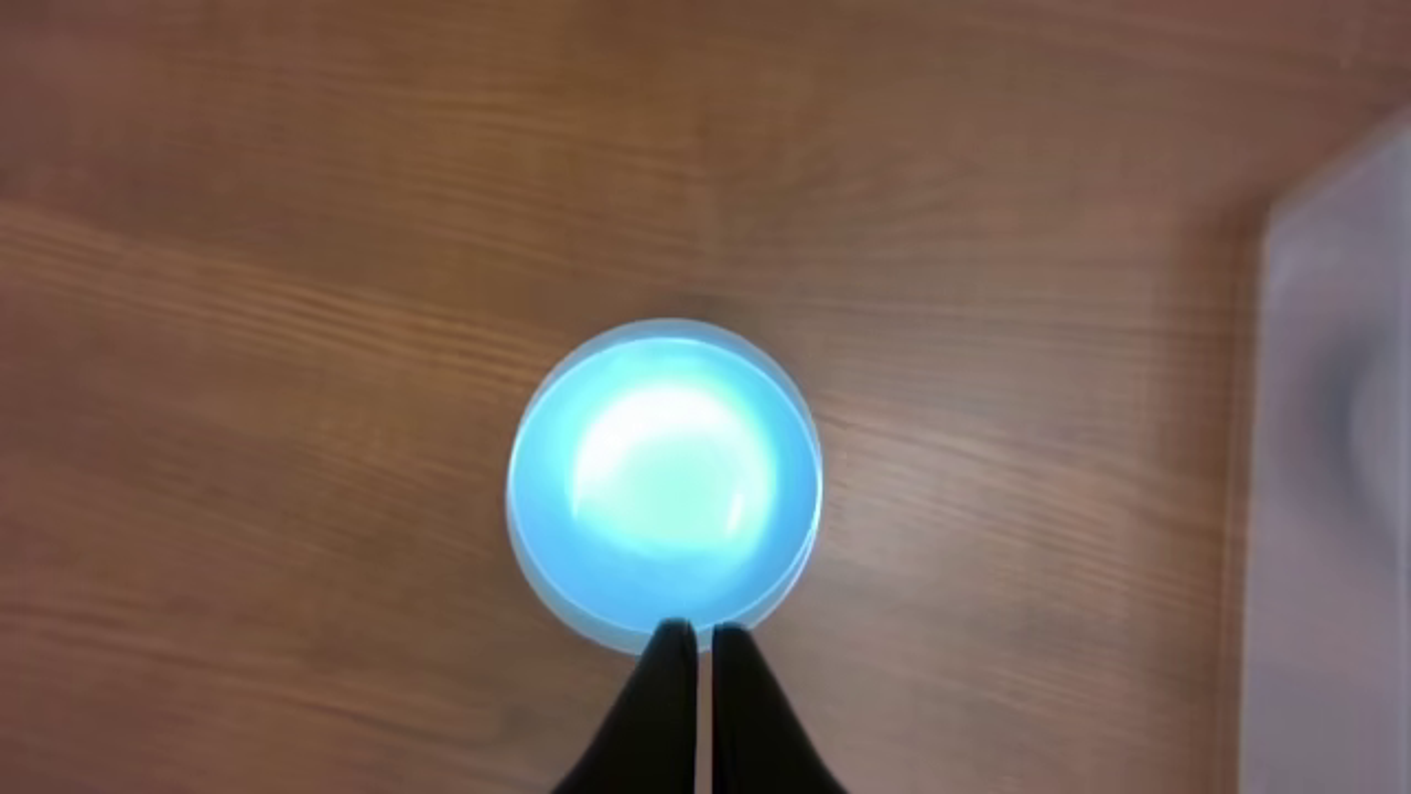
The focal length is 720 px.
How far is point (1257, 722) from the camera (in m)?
0.290
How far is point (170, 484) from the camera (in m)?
0.329
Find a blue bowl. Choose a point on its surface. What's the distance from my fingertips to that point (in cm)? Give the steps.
Where the fingertips would meet: at (700, 652), depth ≈ 9.5 cm
Blue bowl: at (664, 492), depth ≈ 31.7 cm
Ahead = object depth − fingertip depth = 31.7 − 9.5 = 22.2 cm
Right of the fingertips ≈ -1.8 cm
Down from the fingertips ≈ 0.8 cm
Straight-line distance = √(ahead² + right² + down²) = √(22.2² + (-1.8)² + 0.8²) = 22.3 cm
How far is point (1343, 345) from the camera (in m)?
0.319
